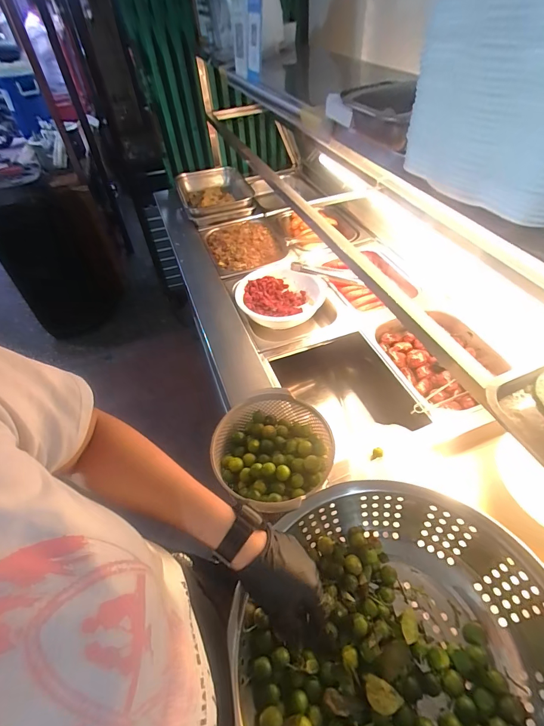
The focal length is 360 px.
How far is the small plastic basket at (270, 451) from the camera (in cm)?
59.3
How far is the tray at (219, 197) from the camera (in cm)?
146.5
